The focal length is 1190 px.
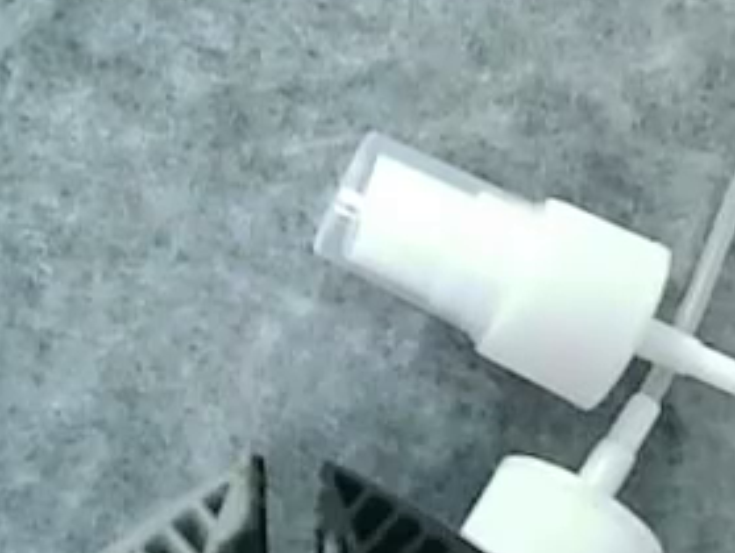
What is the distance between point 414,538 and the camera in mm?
119

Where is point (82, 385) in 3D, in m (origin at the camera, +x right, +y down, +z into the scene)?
(-0.035, 0.013, 0.146)

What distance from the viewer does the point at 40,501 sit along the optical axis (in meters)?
0.14

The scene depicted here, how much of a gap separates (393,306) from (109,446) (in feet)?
0.13

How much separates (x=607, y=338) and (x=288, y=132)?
0.162 ft

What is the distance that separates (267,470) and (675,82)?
0.08 m

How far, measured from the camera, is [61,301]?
0.487ft

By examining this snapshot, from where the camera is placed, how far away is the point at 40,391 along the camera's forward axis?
5.73 inches

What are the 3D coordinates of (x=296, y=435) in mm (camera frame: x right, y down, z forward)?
(-9, 20, 149)

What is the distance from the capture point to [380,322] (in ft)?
0.50

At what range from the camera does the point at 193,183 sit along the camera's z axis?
15.4cm

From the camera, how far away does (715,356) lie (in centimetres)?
14.9

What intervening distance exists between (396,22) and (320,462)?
0.197 feet

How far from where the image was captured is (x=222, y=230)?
0.501ft

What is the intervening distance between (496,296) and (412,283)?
0.01 m

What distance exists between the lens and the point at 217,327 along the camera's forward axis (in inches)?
5.92

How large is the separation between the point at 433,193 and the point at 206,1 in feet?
0.13

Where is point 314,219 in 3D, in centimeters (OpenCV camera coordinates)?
(-0.7, -0.7, 15.7)
